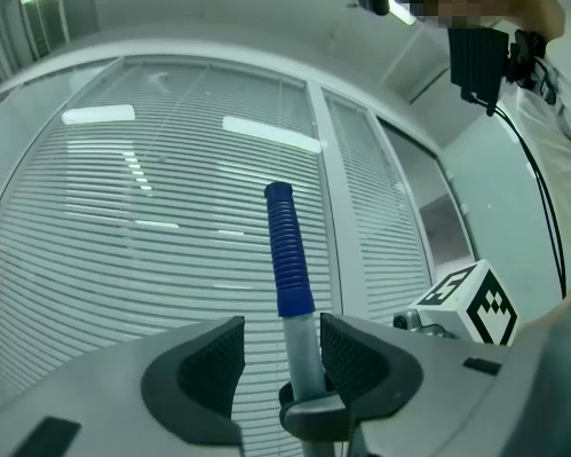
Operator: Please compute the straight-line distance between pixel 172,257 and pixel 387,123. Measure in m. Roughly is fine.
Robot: 1.58 meters
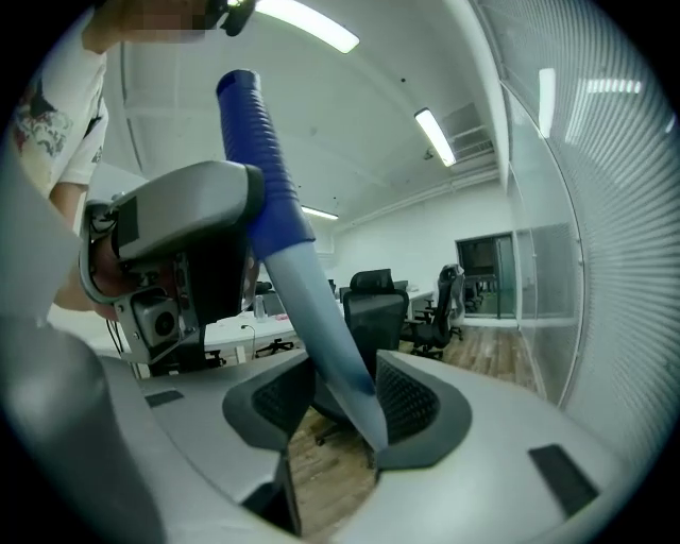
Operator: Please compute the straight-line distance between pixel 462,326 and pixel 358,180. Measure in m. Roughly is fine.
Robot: 4.03 meters
